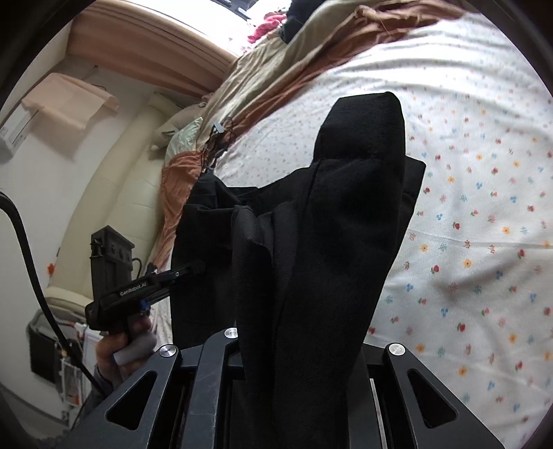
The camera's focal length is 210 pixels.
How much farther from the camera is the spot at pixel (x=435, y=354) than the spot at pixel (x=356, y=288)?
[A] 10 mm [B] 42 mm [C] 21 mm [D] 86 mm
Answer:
B
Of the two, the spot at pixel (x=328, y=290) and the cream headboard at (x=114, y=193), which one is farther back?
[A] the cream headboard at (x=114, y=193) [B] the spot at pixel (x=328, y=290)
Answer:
A
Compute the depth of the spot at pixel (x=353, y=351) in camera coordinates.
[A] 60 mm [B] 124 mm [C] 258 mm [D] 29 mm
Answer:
A
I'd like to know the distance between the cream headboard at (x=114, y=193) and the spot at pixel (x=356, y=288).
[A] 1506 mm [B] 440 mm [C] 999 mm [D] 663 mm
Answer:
A
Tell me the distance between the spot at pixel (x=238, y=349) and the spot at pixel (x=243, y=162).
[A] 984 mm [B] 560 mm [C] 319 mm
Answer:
B
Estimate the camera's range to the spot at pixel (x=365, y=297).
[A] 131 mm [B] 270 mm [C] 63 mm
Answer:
C
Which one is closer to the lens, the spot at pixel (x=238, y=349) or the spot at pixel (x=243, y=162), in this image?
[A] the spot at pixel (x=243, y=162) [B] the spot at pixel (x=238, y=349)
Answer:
B
